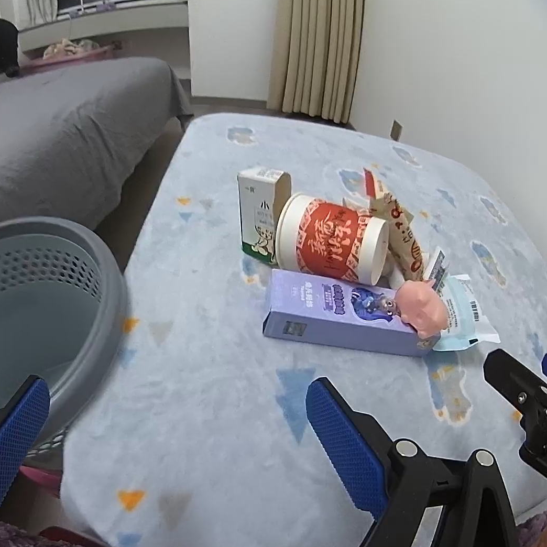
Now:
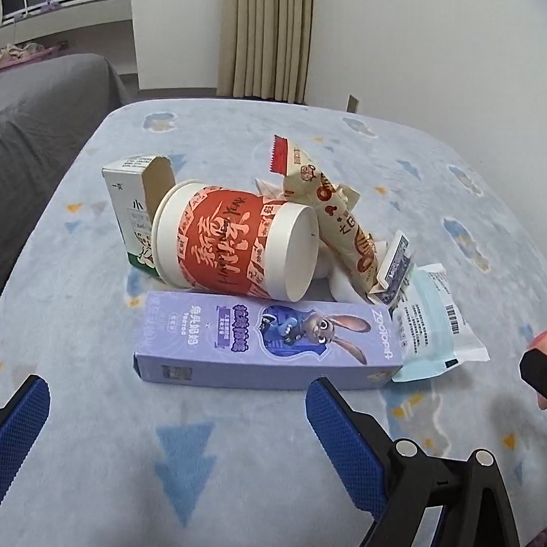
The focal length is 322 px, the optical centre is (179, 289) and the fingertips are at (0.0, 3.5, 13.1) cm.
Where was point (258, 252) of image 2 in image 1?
[356, 248]
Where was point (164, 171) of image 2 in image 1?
[288, 183]
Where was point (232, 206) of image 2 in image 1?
[338, 215]
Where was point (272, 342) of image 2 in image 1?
[359, 311]
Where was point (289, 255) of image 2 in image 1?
[375, 252]
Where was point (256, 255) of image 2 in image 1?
[355, 250]
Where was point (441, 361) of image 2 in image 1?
[466, 339]
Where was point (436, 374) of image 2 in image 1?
[463, 348]
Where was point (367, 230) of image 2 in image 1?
[419, 242]
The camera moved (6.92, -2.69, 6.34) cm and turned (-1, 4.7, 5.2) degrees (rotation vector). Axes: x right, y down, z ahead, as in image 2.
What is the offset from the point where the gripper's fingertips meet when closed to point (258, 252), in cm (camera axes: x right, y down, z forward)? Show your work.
Match in image 1: (356, 248)
Lens distortion: too large to triangulate
Depth by eye ≈ 15.3 cm
Right of the camera ≈ 3.9 cm
Down from the camera ≈ -1.8 cm
From the fingertips = (right, down, depth) - fingertips = (3.9, -1.8, 15.3) - (0.0, 3.5, 13.1) = (3.9, -5.3, 2.2) cm
If I closed now, would that point be between the fingertips? no
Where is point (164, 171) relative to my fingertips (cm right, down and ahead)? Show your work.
Match in image 1: (288, 183)
Lens distortion: too large to triangulate
Depth by eye ≈ 18.8 cm
Right of the camera ≈ -0.9 cm
Down from the camera ≈ -7.2 cm
From the fingertips = (right, down, depth) - fingertips = (-0.9, -7.2, 18.8) - (0.0, 3.5, 13.1) = (-0.9, -10.7, 5.7) cm
If I closed now, would that point be between the fingertips? no
